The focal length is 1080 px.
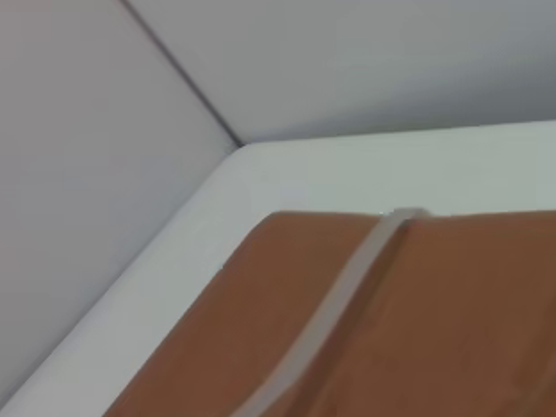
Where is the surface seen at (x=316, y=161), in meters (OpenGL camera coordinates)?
(0.031, 0.039, -0.881)

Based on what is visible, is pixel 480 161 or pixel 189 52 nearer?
pixel 480 161

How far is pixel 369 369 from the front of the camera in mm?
351

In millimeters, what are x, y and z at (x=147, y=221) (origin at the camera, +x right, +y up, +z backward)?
(-118, -12, -986)

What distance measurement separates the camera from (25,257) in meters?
0.927

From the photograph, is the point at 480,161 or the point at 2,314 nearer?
the point at 480,161

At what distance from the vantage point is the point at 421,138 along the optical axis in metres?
0.794

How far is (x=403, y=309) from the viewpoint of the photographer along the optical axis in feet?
1.194

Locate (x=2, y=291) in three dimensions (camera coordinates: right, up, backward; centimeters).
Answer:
(-22.8, -6.9, -91.7)

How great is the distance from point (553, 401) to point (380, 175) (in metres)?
0.509

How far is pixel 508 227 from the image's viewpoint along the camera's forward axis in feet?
1.171

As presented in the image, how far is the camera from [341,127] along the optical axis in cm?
90.6

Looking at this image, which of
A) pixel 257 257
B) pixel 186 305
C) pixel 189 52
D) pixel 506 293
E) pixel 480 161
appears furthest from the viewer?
pixel 189 52

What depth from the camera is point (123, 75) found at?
37.98 inches

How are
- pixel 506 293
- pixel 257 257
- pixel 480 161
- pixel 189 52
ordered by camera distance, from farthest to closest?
pixel 189 52
pixel 480 161
pixel 257 257
pixel 506 293

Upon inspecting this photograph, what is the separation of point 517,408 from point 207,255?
592 millimetres

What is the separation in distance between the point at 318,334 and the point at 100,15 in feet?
2.032

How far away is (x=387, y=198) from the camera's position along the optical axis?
75.3 cm

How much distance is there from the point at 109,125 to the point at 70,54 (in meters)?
0.069

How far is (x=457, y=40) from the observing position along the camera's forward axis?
747mm

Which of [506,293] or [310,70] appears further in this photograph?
[310,70]

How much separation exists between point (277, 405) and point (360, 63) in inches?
19.60

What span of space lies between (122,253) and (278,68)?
8.73 inches
